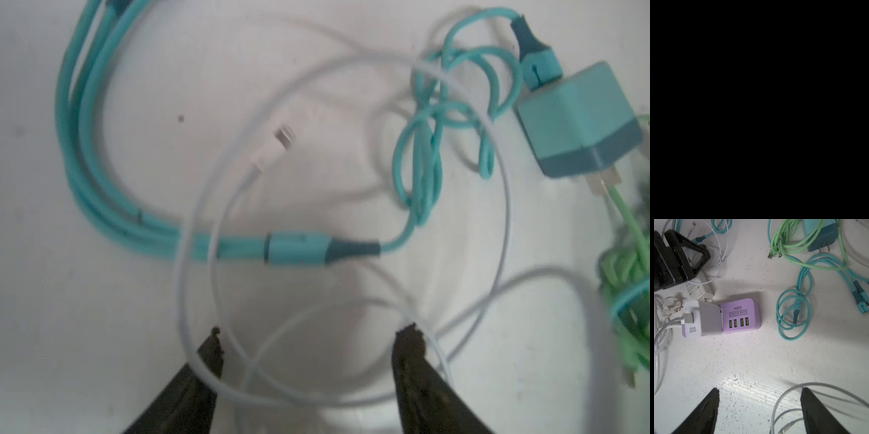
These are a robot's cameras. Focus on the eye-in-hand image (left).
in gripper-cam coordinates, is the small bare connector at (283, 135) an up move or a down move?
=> up
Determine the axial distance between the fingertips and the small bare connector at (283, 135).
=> about 54 mm
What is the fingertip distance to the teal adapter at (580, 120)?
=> about 164 mm
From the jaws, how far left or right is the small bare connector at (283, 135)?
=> 8 mm left
